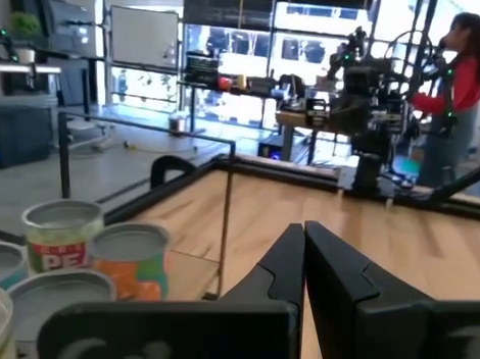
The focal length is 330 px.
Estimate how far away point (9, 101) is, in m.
3.117
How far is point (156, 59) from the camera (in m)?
4.316
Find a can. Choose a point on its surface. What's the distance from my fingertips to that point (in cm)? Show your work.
Where the fingertips would meet: pixel (302, 236), depth ≈ 11.0 cm
Can: pixel (129, 247), depth ≈ 27.0 cm
Ahead = object depth − fingertip depth = 27.0 − 11.0 = 16.0 cm
Right of the fingertips ≈ -12.7 cm
Down from the fingertips ≈ 3.7 cm
Distance = √(ahead² + right² + down²) = √(16.0² + (-12.7)² + 3.7²) = 20.8 cm
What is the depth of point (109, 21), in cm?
415.1
